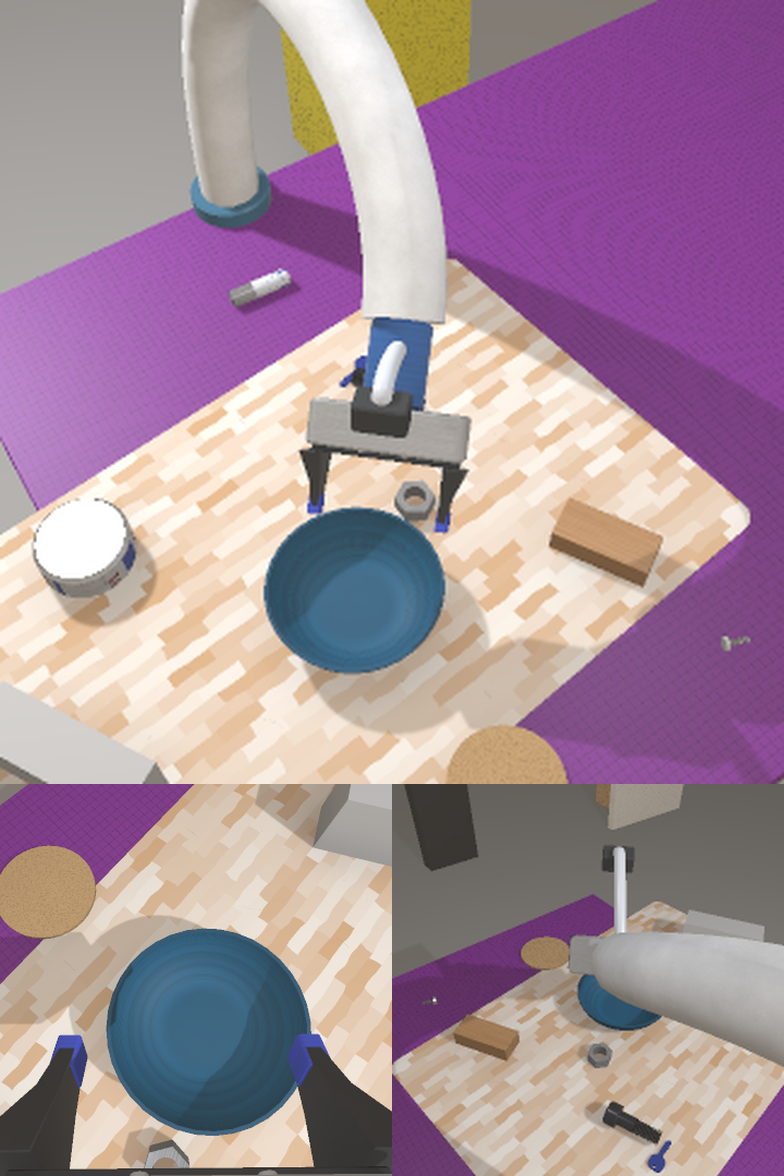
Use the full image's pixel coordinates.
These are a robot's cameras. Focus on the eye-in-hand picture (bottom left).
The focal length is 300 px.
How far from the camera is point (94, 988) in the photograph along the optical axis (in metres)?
0.261

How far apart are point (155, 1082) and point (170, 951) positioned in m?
0.106

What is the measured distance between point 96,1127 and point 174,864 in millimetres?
247

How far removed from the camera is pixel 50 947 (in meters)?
0.264

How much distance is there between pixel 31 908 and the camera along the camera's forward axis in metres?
0.266

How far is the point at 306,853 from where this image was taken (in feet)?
1.004

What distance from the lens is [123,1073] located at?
21.5 centimetres

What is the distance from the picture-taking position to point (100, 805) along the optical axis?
0.299 metres

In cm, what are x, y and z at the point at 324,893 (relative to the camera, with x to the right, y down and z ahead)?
(12.0, -8.2, 29.9)

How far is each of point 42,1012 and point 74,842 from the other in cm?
17.0

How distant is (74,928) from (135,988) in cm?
8.8

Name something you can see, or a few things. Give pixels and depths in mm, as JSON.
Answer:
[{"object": "nut", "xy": [167, 1151], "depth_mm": 224}, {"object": "coaster", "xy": [46, 892], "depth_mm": 270}, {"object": "bowl", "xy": [206, 1031], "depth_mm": 258}]

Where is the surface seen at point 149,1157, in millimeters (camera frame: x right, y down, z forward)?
(-36, 133, 222)

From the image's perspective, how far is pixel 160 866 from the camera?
11.42 inches

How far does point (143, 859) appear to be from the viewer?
29.0 centimetres
